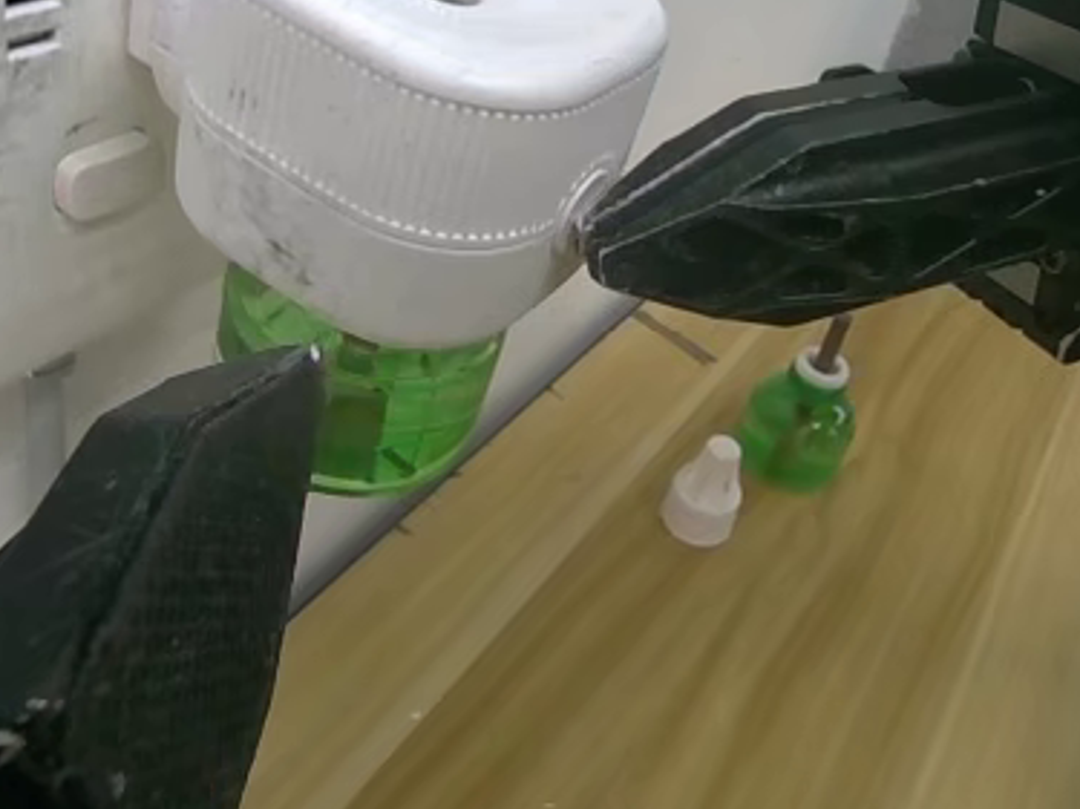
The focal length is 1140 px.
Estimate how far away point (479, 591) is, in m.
0.375
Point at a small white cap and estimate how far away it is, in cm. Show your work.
Pixel: (704, 493)
Opposite edges: (689, 545), (725, 436)
Apparent size = sqrt((725 - 689)^2 + (545 - 436)^2) = 115 px
Physical size ≈ 4.1 cm
Depth = focal length * physical size / apparent size = 1140 * 4.1 / 115 = 40.6 cm
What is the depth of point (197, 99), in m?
0.137
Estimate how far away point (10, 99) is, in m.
0.154
